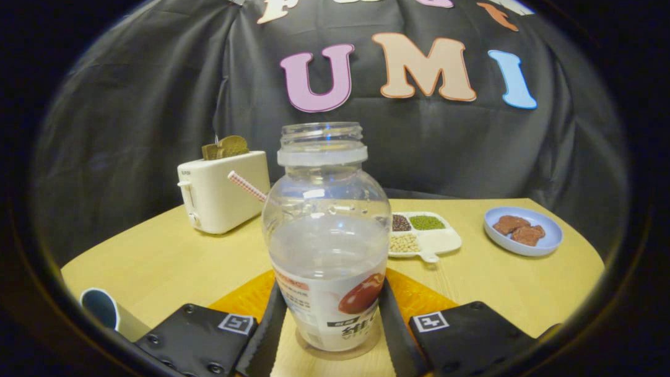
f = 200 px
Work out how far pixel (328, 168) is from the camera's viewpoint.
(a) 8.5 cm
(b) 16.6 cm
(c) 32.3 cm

a

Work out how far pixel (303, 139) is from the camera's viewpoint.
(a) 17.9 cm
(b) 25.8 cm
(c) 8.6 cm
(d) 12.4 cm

c

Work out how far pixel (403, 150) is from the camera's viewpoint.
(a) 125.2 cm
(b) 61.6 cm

b

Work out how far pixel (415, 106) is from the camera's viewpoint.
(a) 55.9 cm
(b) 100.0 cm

a

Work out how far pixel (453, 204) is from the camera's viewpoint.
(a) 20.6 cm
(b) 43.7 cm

b

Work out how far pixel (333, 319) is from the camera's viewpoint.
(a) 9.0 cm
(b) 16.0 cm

a

